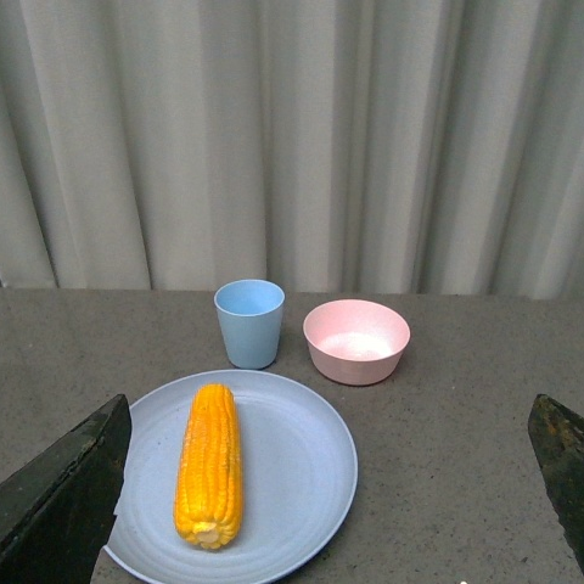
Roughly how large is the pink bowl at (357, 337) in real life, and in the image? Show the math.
Physical size ≈ 11.2 cm
Opposite edges: (308, 342), (408, 342)
Size in pixels = 408 − 308 = 100 px
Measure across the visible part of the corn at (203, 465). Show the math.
Physical size ≈ 4.8 cm
Opposite edges: (180, 463), (241, 469)
Size in pixels = √((241 − 180)² + (469 − 463)²) = 61 px
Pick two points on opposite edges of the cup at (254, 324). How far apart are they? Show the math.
Physical size ≈ 6.6 cm
Opposite edges: (219, 324), (280, 324)
Size in pixels = 280 − 219 = 61 px
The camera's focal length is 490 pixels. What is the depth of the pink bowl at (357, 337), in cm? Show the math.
Distance = focal length × physical size / size in pixels = 490 × 11.2 / 100 = 54.9 cm
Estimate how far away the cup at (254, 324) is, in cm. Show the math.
Distance = focal length × physical size / size in pixels = 490 × 6.6 / 61 = 53.0 cm
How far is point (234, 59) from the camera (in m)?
0.552
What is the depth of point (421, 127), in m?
0.593
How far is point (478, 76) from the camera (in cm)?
57.9
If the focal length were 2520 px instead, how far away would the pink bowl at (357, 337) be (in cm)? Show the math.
Distance = focal length × physical size / size in pixels = 2520 × 11.2 / 100 = 282.2 cm
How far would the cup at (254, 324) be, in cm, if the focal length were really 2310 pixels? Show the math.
Distance = focal length × physical size / size in pixels = 2310 × 6.6 / 61 = 249.9 cm
